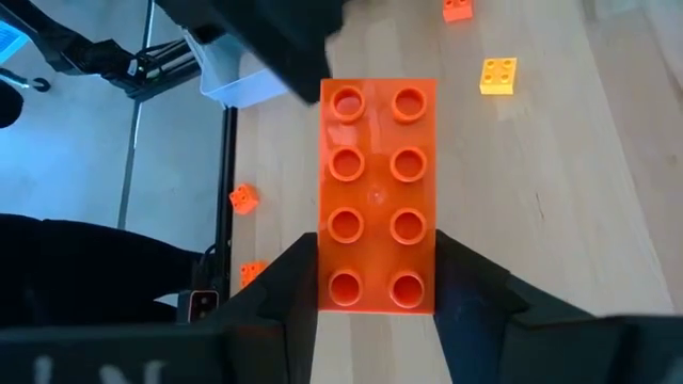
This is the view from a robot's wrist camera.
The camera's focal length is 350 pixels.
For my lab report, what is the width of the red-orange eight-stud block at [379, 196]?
1.3 inches
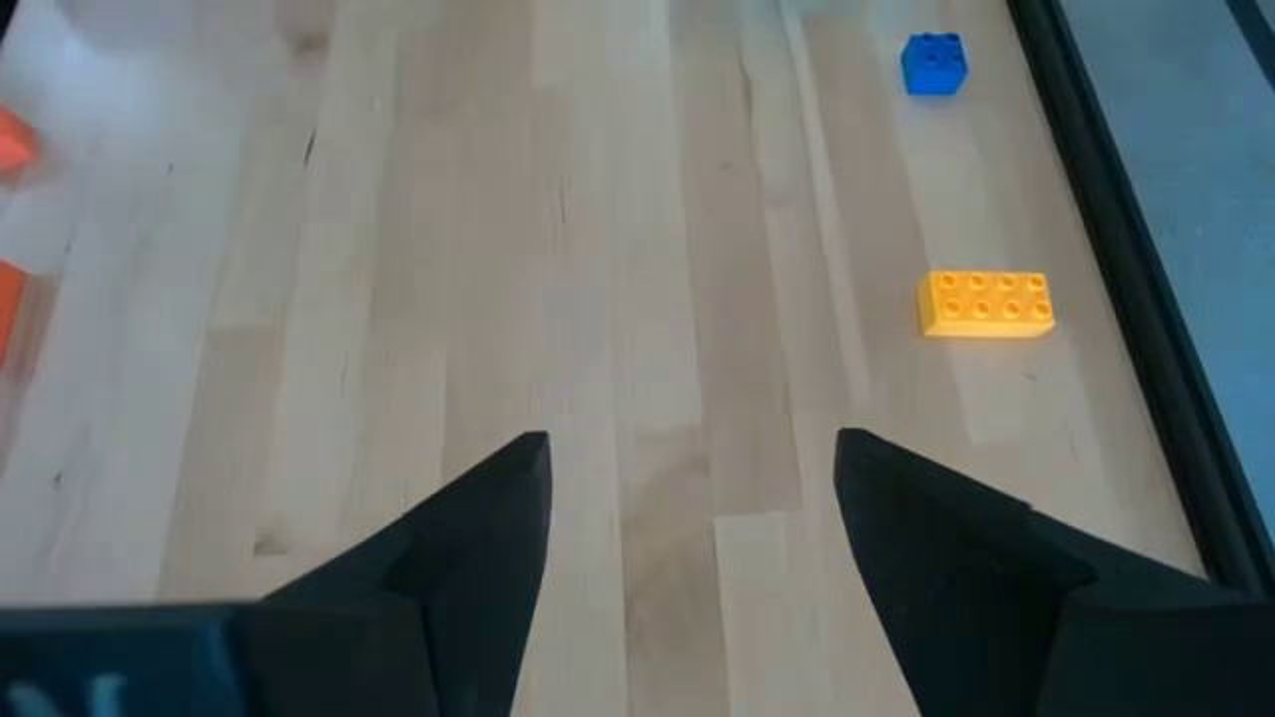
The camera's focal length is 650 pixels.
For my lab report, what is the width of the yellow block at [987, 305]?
1.4 inches
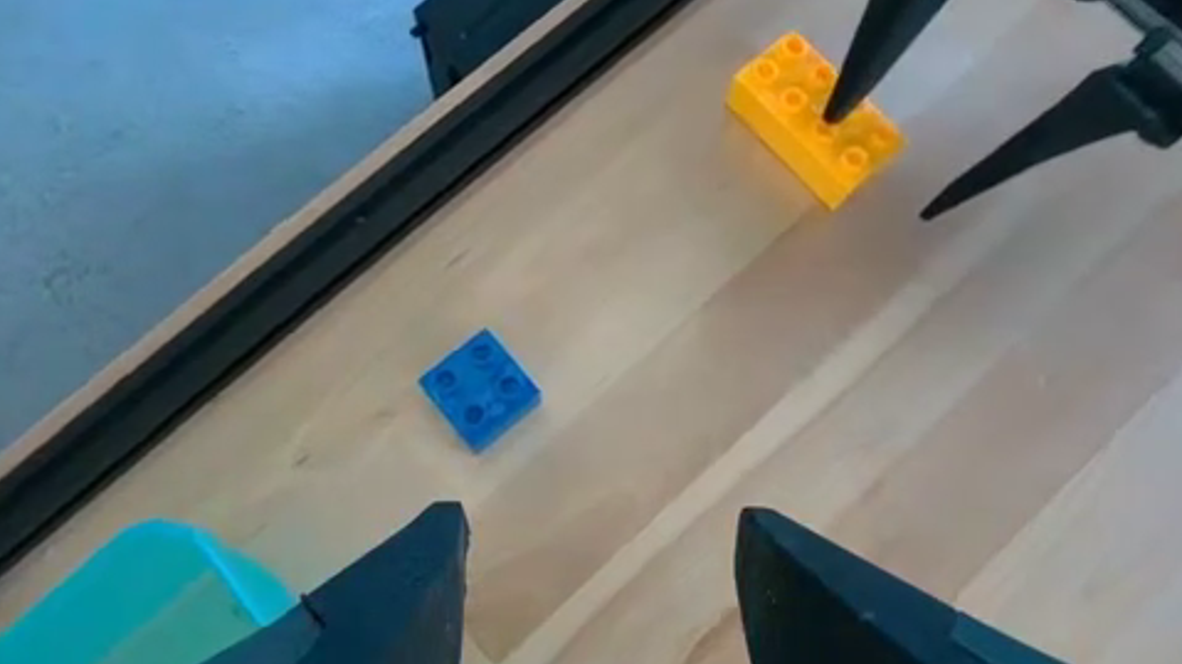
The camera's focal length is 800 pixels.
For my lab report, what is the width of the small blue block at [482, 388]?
1.3 inches
